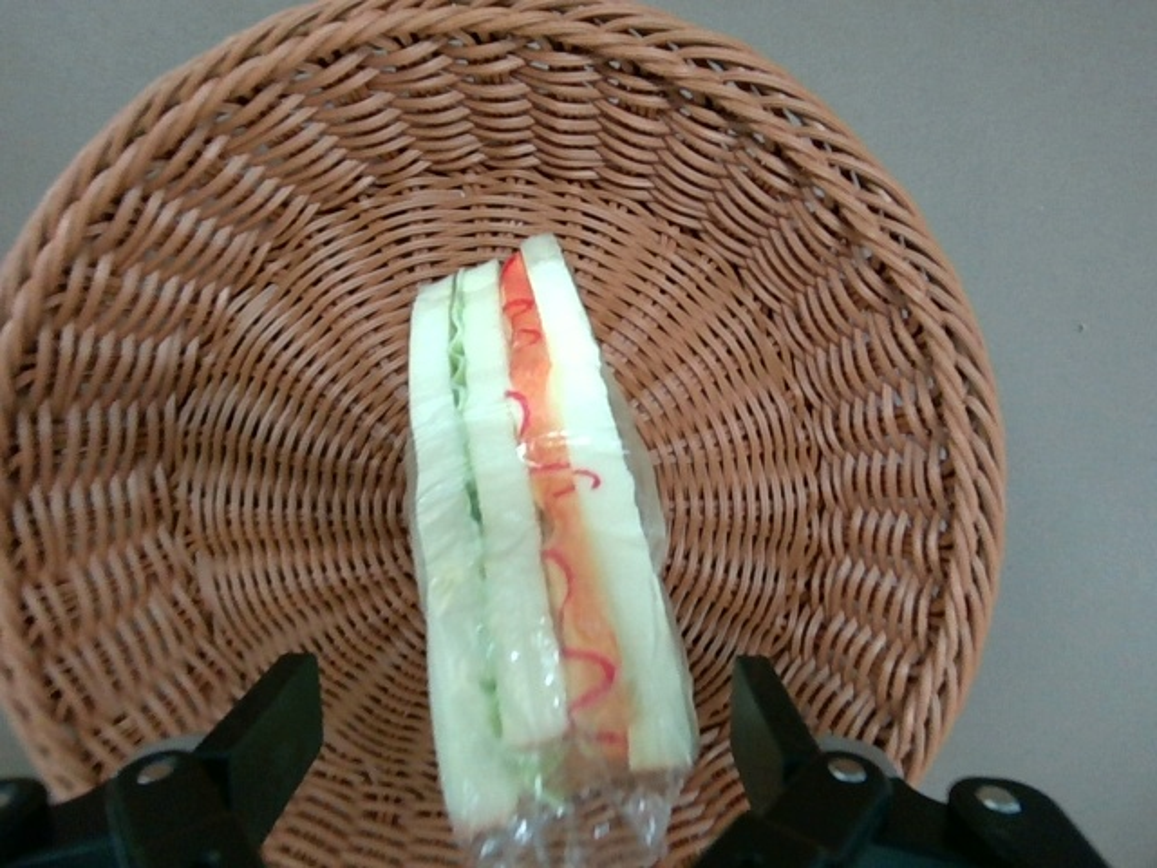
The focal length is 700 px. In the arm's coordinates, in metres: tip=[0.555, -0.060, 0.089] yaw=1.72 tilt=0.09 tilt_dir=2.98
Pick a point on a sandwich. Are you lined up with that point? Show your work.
Sandwich: pixel (543, 561)
Where the gripper would land: (531, 667)
Gap right in the image: about 0.003 m
Gap up in the image: about 0.030 m
Image right, in the arm's axes = (cos(yaw), sin(yaw)) = (cos(1.72), sin(1.72)) = (-0.149, 0.989)
Image up, in the arm's axes = (-sin(yaw), cos(yaw)) = (-0.989, -0.149)
Move = gap right * image right + gap up * image up = 0.003 * (-0.149, 0.989) + 0.030 * (-0.989, -0.149) = (-0.030, -0.002) m
New position = tip + move = (0.555, -0.060) + (-0.030, -0.002) = (0.525, -0.062) m
Length of the move = sqrt((-0.030)^2 + (-0.002)^2) = 0.030 m
Lined up (within 0.02 m)? 0.030 >= 0.02, so no
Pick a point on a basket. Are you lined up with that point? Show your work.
Basket: pixel (216, 362)
Where the gripper would land: (531, 667)
Gap right in the image: about -0.107 m
Gap up in the image: about 0.075 m
Image right, in the arm's axes = (cos(yaw), sin(yaw)) = (cos(1.72), sin(1.72)) = (-0.149, 0.989)
Image up, in the arm's axes = (-sin(yaw), cos(yaw)) = (-0.989, -0.149)
Move = gap right * image right + gap up * image up = -0.107 * (-0.149, 0.989) + 0.075 * (-0.989, -0.149) = (-0.058, -0.117) m
New position = tip + move = (0.555, -0.060) + (-0.058, -0.117) = (0.497, -0.177) m
Length of the move = sqrt((-0.058)^2 + (-0.117)^2) = 0.131 m
Lined up (within 0.02 m)? 0.131 >= 0.02, so no
